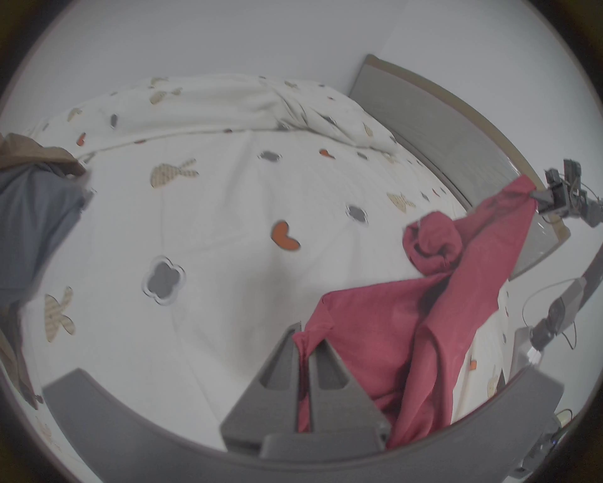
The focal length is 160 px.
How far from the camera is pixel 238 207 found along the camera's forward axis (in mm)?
206

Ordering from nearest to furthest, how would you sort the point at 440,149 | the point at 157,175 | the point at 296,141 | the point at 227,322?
the point at 227,322, the point at 157,175, the point at 296,141, the point at 440,149

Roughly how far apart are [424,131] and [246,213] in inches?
39.18

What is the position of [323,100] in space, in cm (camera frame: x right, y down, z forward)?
(9.5, -61.9, 57.0)

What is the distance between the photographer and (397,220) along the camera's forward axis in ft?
0.963

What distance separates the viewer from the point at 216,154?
25.5 cm

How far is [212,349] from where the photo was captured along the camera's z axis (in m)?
0.116

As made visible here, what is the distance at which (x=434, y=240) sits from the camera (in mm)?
219

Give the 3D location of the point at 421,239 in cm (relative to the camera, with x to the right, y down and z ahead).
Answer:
(20.3, -0.5, 23.7)

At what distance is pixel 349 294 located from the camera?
6.75 inches

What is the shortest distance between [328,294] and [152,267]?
0.192 metres

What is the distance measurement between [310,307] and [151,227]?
210mm

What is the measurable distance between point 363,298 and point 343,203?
163 mm

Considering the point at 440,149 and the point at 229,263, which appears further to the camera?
the point at 440,149

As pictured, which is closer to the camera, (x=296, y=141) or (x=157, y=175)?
(x=157, y=175)

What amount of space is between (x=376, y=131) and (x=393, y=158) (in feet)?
0.396

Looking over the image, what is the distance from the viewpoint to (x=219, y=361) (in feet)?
0.370

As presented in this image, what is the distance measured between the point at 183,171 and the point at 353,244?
0.942ft

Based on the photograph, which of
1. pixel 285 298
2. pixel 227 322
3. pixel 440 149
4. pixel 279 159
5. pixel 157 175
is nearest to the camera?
pixel 227 322

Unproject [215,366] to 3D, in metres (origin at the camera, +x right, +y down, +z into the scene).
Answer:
(-0.074, 0.107, 0.109)

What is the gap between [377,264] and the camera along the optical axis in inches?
8.64

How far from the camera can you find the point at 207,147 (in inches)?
10.34

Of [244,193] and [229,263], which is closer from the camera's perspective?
[229,263]
